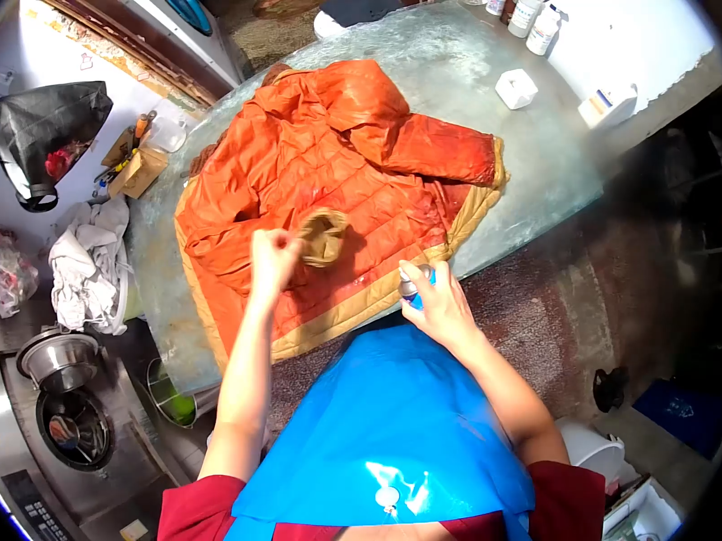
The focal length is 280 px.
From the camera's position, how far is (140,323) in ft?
3.436

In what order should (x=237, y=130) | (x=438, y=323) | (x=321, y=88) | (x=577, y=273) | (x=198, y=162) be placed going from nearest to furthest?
(x=438, y=323) → (x=321, y=88) → (x=237, y=130) → (x=198, y=162) → (x=577, y=273)

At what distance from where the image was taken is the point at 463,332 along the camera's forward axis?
1.192ft

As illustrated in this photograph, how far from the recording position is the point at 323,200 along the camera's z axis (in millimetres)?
584

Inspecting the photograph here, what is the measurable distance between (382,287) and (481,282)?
91.5 centimetres

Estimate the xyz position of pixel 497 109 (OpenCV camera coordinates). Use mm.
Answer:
(345, -394, 543)

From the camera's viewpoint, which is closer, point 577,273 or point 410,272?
point 410,272

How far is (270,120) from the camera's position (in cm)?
56.9

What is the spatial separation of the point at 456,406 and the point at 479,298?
1105 millimetres

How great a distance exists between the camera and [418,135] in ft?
1.683

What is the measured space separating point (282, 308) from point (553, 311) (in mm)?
1398

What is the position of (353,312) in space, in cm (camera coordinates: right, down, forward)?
(-1.6, 8.9, 58.8)

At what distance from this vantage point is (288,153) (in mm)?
597

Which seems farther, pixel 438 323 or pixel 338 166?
pixel 338 166

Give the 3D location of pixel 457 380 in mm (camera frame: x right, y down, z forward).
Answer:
(149, 169, 387)

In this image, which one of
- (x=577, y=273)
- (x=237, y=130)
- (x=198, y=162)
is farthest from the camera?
(x=577, y=273)

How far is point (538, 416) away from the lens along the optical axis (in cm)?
27.9

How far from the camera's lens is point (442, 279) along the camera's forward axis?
0.390m

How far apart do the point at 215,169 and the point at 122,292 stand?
0.637 metres

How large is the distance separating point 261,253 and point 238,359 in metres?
0.162

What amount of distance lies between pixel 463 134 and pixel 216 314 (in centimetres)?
72.4

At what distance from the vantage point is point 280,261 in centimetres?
39.9
